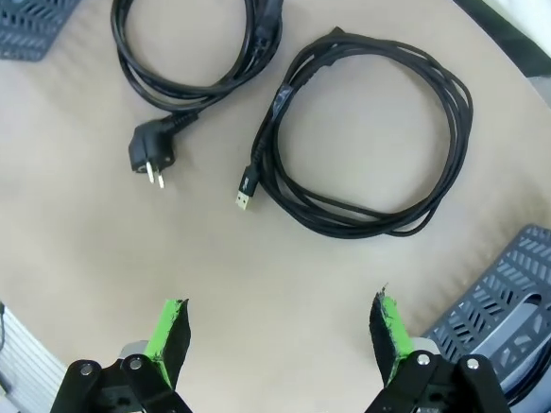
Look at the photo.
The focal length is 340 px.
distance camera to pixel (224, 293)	305 mm
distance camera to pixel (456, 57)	244 mm
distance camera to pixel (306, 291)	296 mm
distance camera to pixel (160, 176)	284 mm
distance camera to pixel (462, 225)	270 mm
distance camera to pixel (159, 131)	266 mm
